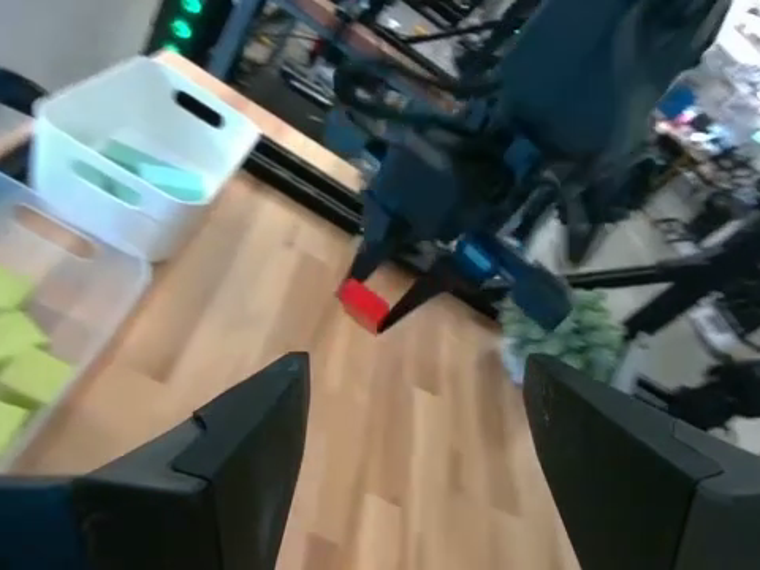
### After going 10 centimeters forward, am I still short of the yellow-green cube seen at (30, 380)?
Yes

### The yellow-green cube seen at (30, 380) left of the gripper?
Yes

